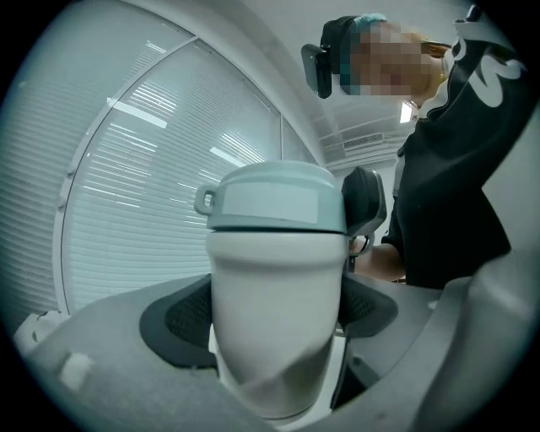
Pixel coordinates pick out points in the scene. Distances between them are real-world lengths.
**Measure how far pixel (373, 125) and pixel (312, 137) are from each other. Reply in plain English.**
Just about 4.5 feet.

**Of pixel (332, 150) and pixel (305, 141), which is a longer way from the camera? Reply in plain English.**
Pixel (332, 150) is farther.

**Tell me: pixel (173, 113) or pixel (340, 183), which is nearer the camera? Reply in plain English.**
Should be pixel (173, 113).

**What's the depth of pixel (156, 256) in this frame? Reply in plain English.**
About 1.1 feet from the camera.

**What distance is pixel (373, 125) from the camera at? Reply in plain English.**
Estimated at 6.0 feet.

